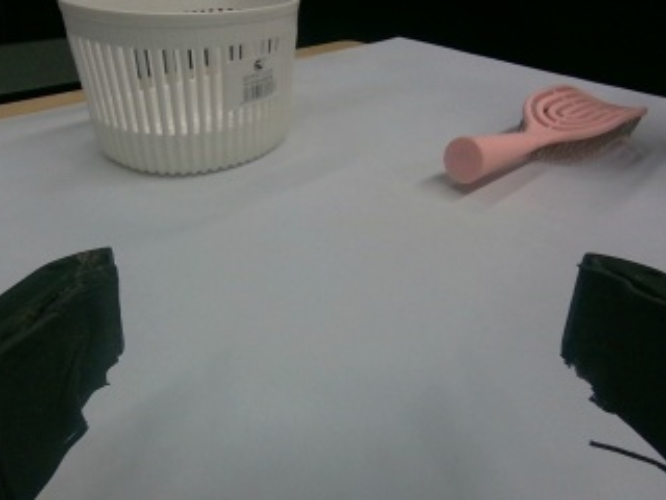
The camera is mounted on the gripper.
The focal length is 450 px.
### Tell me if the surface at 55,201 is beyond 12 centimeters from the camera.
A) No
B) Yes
B

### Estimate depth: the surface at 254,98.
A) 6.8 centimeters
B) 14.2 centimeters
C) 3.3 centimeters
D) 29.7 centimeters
D

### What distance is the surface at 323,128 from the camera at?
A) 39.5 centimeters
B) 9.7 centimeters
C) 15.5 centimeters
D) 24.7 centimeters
A

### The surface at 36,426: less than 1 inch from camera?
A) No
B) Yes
A

